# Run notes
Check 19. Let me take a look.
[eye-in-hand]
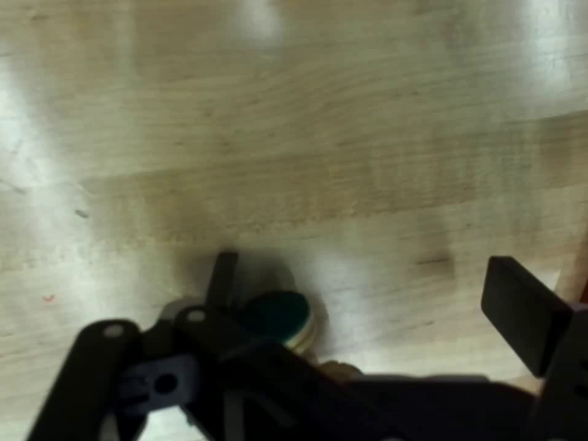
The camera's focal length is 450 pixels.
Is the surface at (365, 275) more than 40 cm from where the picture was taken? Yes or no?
no
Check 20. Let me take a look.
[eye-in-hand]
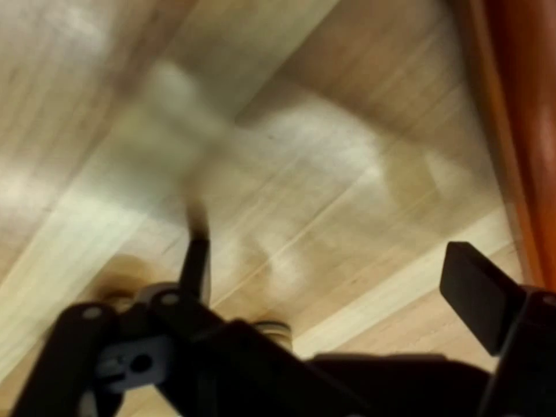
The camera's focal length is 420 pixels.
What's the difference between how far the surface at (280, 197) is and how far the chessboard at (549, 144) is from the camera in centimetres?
~2.2 cm
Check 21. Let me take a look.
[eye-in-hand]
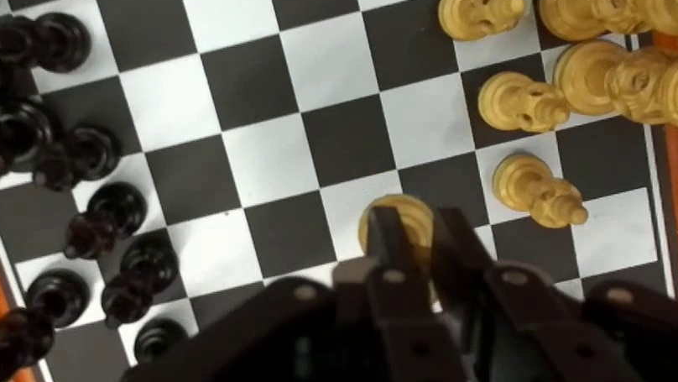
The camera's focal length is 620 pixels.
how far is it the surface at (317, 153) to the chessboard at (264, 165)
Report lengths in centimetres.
~2.8 cm
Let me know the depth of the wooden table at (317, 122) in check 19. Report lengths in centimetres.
~14.7 cm
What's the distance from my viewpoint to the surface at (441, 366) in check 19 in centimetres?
~18.1 cm
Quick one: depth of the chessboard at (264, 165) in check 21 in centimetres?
~30.6 cm
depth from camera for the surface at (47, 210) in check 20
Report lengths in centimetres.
~13.3 cm
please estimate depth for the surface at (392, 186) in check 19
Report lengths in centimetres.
~15.7 cm
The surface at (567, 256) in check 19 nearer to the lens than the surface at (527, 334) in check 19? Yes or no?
no
